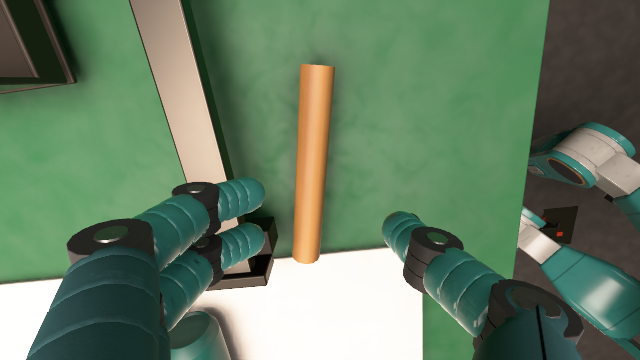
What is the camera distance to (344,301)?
0.312 m

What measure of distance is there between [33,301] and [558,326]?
480mm

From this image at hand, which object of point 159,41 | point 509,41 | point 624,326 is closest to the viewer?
point 159,41

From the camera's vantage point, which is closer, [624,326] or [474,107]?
[474,107]

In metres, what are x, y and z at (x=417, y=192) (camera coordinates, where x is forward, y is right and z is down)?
(0.271, 0.096, 0.012)

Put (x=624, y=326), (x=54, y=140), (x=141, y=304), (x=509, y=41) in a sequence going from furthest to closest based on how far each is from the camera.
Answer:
(x=624, y=326) → (x=54, y=140) → (x=509, y=41) → (x=141, y=304)

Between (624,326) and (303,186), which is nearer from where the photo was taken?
(303,186)

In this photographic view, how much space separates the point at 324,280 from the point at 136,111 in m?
0.248

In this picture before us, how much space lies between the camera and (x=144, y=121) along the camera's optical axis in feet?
0.832

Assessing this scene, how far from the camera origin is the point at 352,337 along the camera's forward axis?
0.330 meters

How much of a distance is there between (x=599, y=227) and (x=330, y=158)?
139.8cm

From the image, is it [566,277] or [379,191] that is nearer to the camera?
[379,191]

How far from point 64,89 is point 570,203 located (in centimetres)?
145.7

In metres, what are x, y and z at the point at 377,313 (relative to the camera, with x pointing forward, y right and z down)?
(0.317, 0.066, 0.153)

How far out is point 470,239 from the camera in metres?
0.288

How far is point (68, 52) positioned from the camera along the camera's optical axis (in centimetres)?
23.5

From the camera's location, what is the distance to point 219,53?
23.2 centimetres

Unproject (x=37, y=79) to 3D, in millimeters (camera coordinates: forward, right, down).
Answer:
(200, -204, -72)

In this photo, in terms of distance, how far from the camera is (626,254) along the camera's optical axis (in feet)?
3.737

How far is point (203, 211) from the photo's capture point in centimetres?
9.4

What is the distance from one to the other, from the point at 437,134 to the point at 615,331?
58.4 cm

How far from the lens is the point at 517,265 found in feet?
3.840

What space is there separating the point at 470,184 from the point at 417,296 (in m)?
0.136
